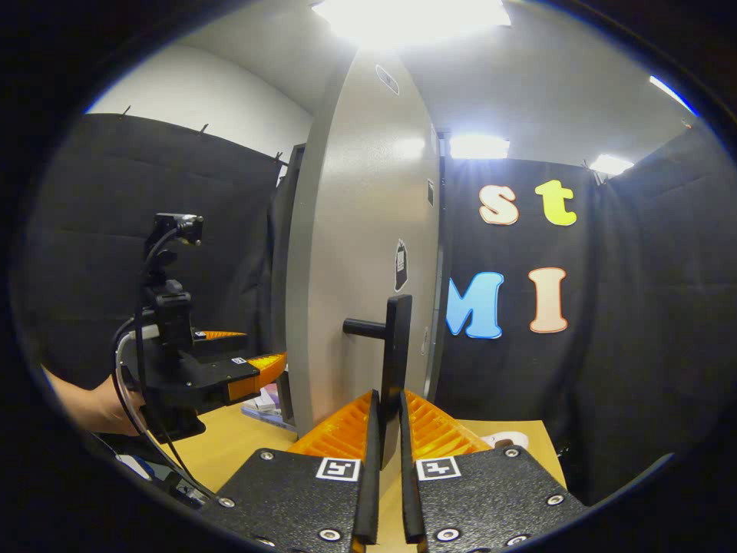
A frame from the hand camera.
Query: Is it more than 3.2 centimeters from the camera to point (x=335, y=446)? Return a boolean.
Result: True
Query: What's the distance to point (x=444, y=455) from the camera position, in cm?
Result: 6.2 centimeters
Query: Let me know whether point (x=433, y=305) is farther from the camera than 90 centimeters. Return a boolean.
Result: False
Query: how much farther is point (x=566, y=402) compared to point (x=218, y=412)
(in cm)
Result: 8.2 centimeters
Query: Not the pixel distance, the real one: how far is point (x=566, y=402) from point (x=526, y=264), in cm?
Result: 67.7 centimeters
Query: Estimate the camera's range to point (x=572, y=412). (in cm)
Result: 56.8 centimeters
Query: Measure point (x=572, y=412) to point (x=335, y=446), straight line. (in cm)
Result: 109.9 centimeters
